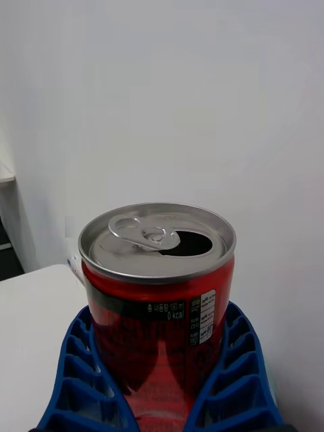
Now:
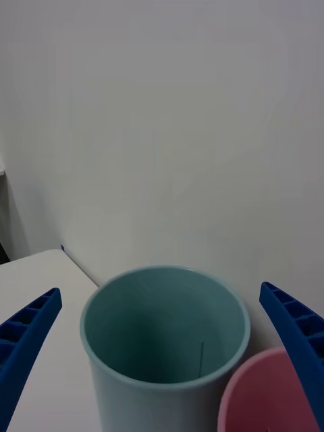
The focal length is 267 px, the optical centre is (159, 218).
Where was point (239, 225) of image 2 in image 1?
[259, 277]
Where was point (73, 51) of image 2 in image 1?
[75, 61]
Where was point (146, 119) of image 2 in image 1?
[152, 142]
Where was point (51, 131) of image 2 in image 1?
[54, 143]
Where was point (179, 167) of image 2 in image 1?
[189, 200]
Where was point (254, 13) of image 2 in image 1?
[288, 24]
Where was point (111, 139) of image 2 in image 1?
[114, 158]
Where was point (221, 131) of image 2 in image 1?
[240, 165]
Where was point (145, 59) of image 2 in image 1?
[151, 73]
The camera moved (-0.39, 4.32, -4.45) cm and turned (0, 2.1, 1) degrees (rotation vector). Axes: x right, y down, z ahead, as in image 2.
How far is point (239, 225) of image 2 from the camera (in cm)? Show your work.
Match in image 1: (259, 277)
Lens distortion: small
Corrected for the turn = (259, 277) rotated by (0, -2.1, -1) degrees = (249, 275)
Disparity in y = 275 - 225 = 50 px
Pixels from centre = 275 - 218 = 57 px
Depth = (focal length * move down - pixels from centre * move ahead) / disparity = (267 * 4.32 - 57 * (-4.45)) / 50 = (1153.44 - (-253.65)) / 50 = 1407.09 / 50 = 28.1 cm
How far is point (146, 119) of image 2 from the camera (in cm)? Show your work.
Match in image 1: (152, 142)
Lens distortion: small
Corrected for the turn = (152, 142) rotated by (0, -2.1, -1) degrees = (141, 142)
Disparity in y = 142 - 119 = 23 px
Pixels from centre = 142 - 218 = -76 px
Depth = (focal length * move down - pixels from centre * move ahead) / disparity = (267 * 4.32 - (-76) * (-4.45)) / 23 = (1153.44 - 338.2) / 23 = 815.24 / 23 = 35.4 cm
